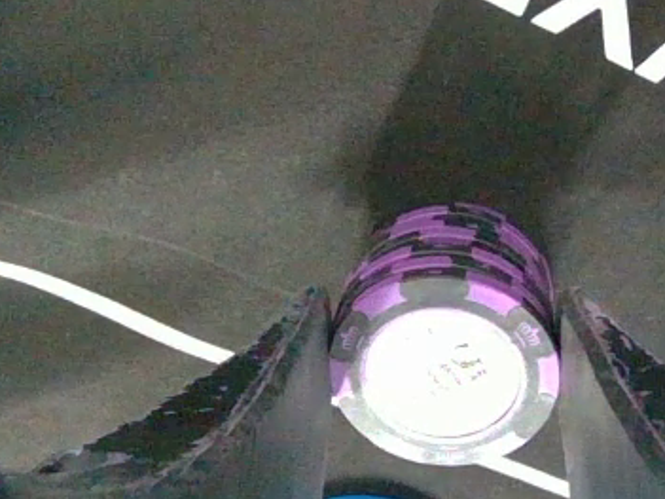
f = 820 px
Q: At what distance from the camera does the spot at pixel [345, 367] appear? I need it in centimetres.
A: 10.6 cm
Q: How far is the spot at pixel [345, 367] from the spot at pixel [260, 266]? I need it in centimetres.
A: 6.9 cm
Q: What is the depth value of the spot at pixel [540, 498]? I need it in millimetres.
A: 73 mm
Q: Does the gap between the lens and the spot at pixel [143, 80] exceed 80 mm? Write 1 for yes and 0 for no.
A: 1
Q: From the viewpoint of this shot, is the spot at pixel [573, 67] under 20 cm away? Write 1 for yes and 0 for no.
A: 1
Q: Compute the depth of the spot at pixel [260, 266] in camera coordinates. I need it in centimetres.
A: 17.2 cm
